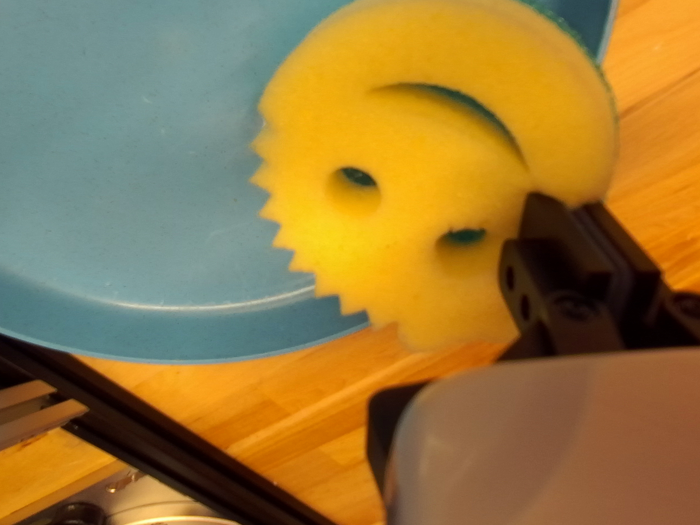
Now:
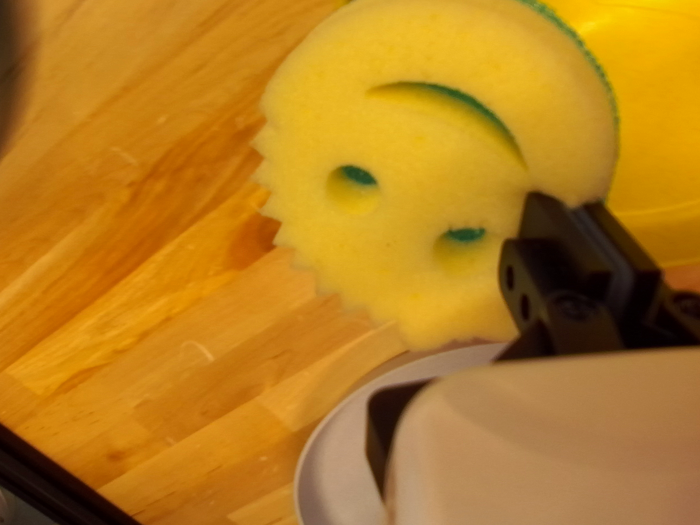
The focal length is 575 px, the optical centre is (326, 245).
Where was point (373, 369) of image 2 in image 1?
hidden
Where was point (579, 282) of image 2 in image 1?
on the gripper
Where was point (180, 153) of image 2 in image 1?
hidden
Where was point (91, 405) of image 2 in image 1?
hidden
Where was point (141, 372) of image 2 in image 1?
hidden
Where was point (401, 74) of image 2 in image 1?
moved
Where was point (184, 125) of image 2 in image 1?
[649, 238]
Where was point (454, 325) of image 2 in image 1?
moved
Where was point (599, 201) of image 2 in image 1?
on the gripper
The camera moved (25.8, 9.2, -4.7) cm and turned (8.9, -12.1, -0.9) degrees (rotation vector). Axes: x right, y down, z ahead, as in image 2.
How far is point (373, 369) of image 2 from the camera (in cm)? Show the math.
Same point in image 1: hidden, so can't triangulate
Depth ≈ 32.3 cm
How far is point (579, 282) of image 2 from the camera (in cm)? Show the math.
Same point in image 1: it moves with the camera, so can't triangulate
Depth ≈ 11.8 cm
